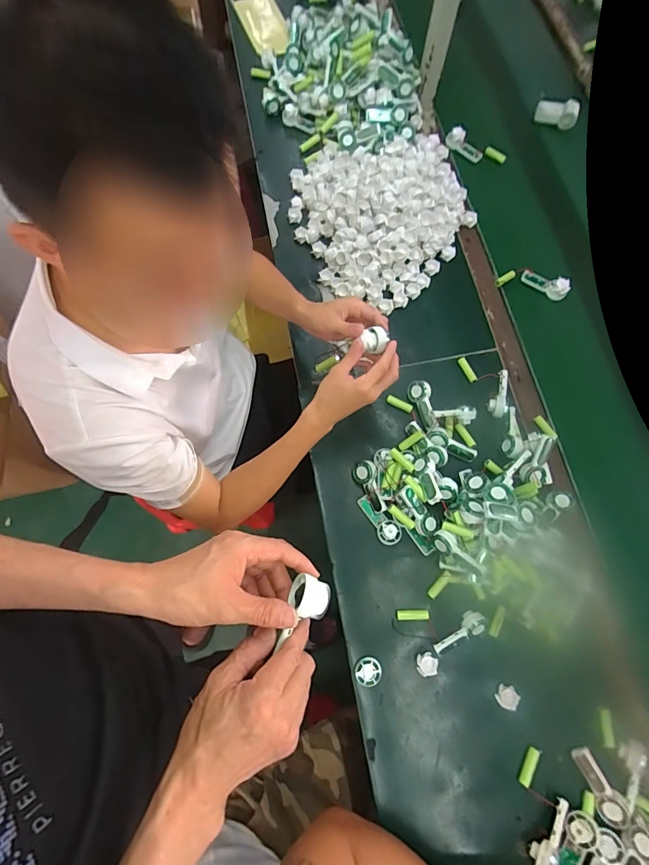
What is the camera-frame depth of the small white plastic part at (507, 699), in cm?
63.1
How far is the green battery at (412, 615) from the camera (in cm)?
67.1
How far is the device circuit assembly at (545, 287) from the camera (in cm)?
87.1
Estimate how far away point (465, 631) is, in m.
0.637
